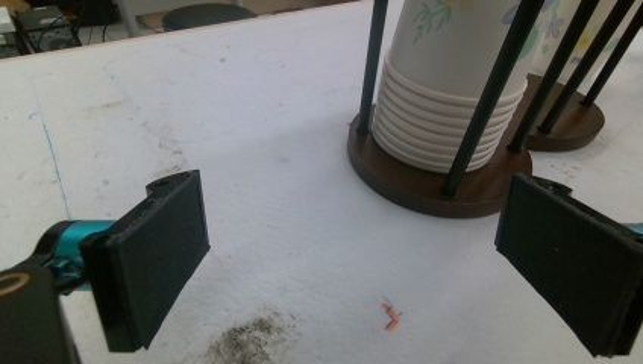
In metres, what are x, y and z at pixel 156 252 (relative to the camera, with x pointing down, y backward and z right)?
(0.015, -0.072, -0.036)

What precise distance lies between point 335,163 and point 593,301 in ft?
0.478

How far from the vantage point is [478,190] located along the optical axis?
0.169m

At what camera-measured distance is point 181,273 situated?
83 millimetres

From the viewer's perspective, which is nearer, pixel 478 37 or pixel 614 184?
pixel 478 37

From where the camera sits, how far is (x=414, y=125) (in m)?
0.167

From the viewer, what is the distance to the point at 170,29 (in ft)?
3.375

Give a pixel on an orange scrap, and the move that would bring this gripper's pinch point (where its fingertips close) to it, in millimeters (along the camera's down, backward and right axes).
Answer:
[392,317], offset (45, -13, 18)

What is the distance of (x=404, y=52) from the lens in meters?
0.162

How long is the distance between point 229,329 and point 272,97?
0.597 ft

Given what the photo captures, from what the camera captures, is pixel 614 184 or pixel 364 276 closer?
pixel 364 276

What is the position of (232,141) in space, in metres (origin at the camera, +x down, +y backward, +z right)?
(-0.026, -0.212, -0.057)

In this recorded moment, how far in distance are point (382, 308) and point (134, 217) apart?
97mm

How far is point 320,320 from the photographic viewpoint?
12.5cm

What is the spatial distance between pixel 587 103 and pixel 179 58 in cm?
34.0

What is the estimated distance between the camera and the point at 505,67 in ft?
0.388

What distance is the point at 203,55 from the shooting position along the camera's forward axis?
31.3 centimetres

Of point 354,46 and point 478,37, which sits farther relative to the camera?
point 354,46
